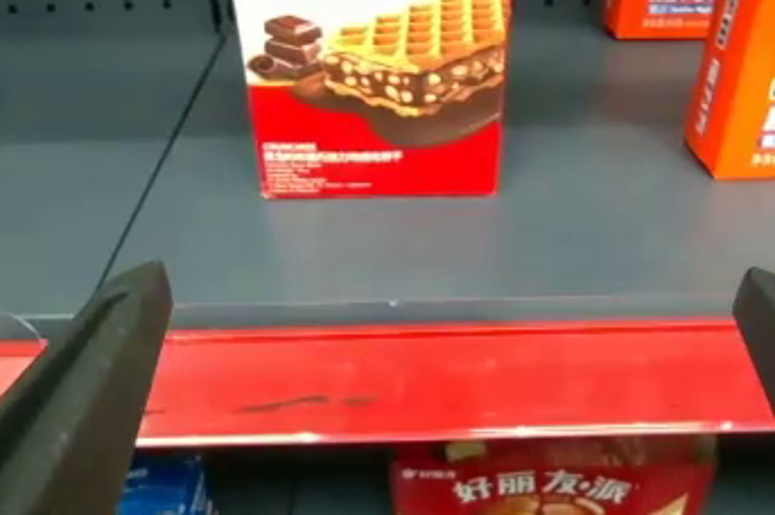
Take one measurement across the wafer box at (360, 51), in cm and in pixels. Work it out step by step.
Physical size ≈ 9.6 cm
Endpoints: (242, 51), (507, 51)
Apparent size = 507 - 242 = 265 px
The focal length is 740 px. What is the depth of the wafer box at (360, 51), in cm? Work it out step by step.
Depth = focal length * physical size / apparent size = 740 * 9.6 / 265 = 26.8 cm
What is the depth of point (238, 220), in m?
0.294
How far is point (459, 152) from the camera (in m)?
0.290
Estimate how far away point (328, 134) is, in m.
0.286
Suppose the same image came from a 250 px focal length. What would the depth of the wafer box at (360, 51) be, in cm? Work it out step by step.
Depth = focal length * physical size / apparent size = 250 * 9.6 / 265 = 9.1 cm
